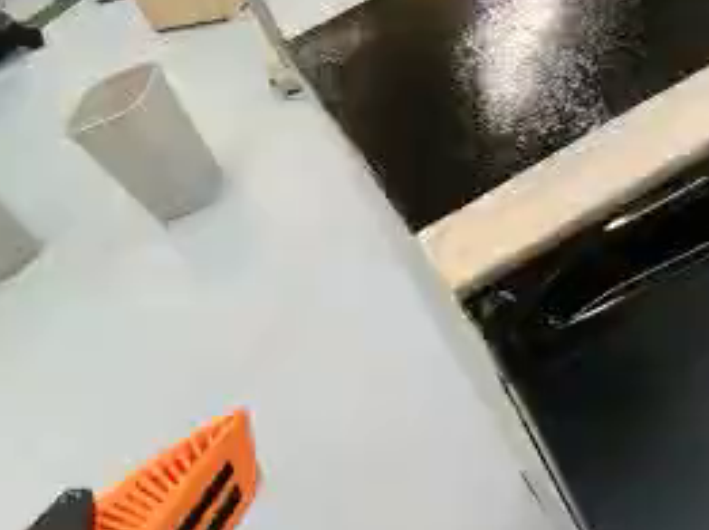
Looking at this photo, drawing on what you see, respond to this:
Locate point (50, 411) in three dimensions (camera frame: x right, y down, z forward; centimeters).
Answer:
(-72.9, 37.0, 183.4)

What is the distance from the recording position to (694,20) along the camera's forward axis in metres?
0.352

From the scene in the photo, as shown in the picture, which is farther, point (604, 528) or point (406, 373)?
point (406, 373)

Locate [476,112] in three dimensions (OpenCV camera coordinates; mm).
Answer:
(72, -90, 380)

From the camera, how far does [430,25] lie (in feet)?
1.614

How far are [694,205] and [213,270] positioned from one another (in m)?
1.793

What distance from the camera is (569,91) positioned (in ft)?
1.159

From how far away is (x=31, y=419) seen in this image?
1.849m

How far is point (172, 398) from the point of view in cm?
165.4

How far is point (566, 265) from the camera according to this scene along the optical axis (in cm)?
26.6

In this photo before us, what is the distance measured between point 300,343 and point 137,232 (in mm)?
979

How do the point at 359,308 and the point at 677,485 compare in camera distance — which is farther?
the point at 359,308

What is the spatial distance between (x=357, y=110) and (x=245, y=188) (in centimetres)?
184.3

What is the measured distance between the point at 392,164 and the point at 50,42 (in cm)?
499.0

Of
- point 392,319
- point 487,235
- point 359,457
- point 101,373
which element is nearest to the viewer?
point 487,235

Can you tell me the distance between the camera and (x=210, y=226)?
2.167 m

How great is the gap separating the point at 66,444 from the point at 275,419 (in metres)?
0.564

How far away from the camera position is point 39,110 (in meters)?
3.784

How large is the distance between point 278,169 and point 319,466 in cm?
119.8

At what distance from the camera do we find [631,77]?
33.7 centimetres

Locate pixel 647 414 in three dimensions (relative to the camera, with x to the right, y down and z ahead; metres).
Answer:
(0.153, 0.079, 0.315)

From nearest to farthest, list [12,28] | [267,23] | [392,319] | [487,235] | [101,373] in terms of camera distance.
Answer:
[487,235] → [392,319] → [101,373] → [267,23] → [12,28]

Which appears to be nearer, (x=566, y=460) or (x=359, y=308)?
(x=566, y=460)
